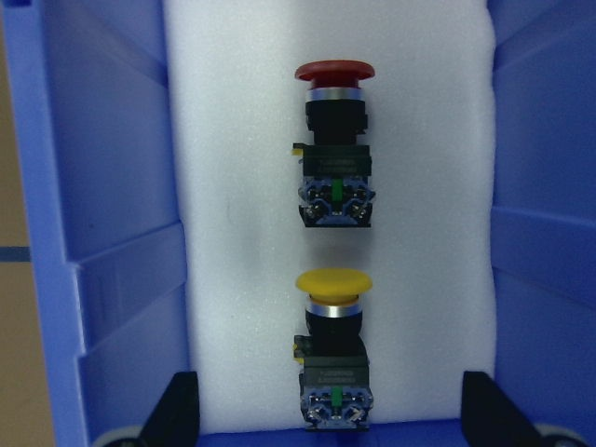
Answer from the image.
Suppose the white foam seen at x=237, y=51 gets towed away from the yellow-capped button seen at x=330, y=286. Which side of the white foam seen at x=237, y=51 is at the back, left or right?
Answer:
right
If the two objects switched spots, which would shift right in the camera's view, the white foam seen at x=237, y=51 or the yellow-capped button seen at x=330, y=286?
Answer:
the white foam
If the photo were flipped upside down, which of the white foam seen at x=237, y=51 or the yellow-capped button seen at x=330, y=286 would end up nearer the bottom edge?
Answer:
the white foam
